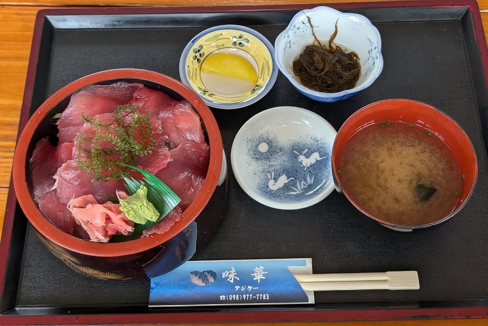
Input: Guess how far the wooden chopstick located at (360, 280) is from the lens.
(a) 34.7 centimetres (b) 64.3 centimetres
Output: a
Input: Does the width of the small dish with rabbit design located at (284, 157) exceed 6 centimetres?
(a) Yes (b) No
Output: a
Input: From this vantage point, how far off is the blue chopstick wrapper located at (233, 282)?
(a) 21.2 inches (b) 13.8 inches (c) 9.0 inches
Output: b
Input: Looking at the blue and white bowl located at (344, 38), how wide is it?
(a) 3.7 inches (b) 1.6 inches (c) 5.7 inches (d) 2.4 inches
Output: a
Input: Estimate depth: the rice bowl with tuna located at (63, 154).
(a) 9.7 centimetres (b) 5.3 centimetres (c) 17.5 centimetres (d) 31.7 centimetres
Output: d
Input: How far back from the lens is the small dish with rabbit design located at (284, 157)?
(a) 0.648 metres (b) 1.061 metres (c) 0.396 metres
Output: c
